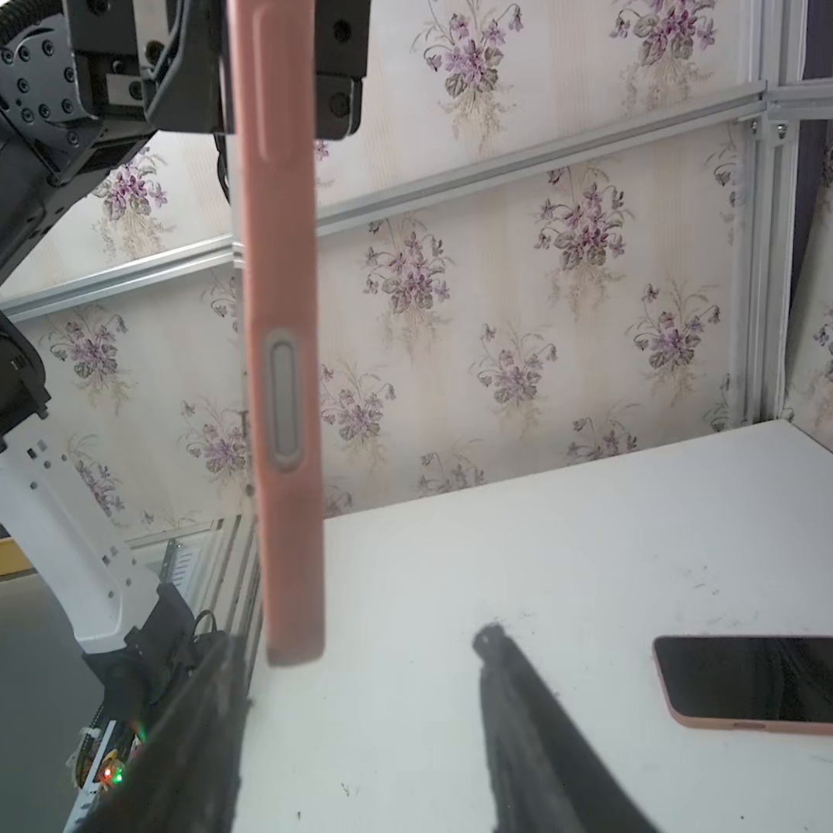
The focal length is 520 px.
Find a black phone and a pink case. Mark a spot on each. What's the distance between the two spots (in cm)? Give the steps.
Black phone: pixel (737, 682), depth ≈ 43.3 cm
Pink case: pixel (266, 50), depth ≈ 6.9 cm
Gap in the image plane ≈ 43.7 cm
Depth gap = 43.3 - 6.9 = 36.4 cm
Distance = √(gap in the image plane² + depth gap²) = √(43.7² + 36.4²) = 56.9 cm
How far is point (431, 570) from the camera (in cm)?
63.2
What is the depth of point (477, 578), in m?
0.606
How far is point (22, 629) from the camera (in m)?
0.725
